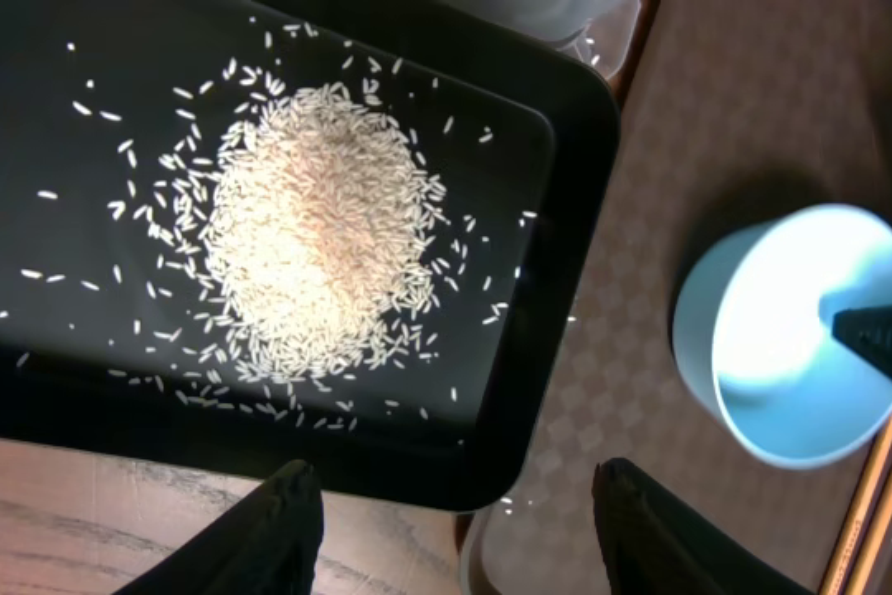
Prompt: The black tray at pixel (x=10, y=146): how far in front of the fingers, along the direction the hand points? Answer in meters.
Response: 0.133 m

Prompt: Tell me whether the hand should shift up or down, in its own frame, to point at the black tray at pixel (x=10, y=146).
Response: Up

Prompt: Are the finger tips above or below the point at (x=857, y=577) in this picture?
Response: Above

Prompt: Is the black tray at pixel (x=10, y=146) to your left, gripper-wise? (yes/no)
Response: Yes

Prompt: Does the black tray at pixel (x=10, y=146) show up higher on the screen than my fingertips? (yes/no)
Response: Yes

